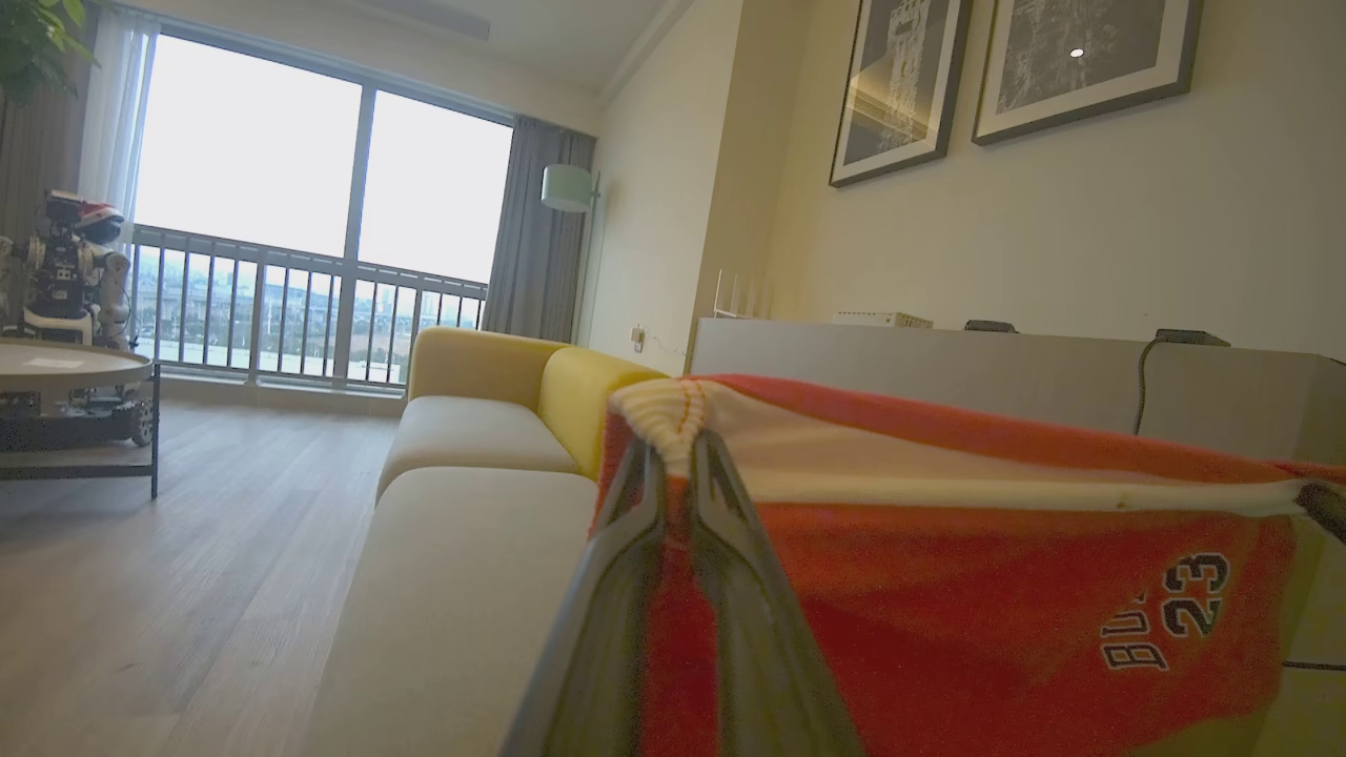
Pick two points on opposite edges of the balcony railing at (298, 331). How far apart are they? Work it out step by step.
True size ≈ 79.6 cm
Opposite edges: (291, 375), (311, 254)
Apparent size = √((311 - 291)² + (375 - 254)²) = 123 px
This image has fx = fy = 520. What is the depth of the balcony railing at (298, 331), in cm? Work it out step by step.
Distance = focal length · true size / apparent size = 520 · 79.6 / 123 = 336.5 cm
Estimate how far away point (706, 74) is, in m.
2.04
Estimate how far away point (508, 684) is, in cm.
59.7
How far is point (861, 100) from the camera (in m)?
1.58
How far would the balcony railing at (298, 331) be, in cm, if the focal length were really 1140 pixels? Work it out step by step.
Distance = focal length · true size / apparent size = 1140 · 79.6 / 123 = 737.8 cm
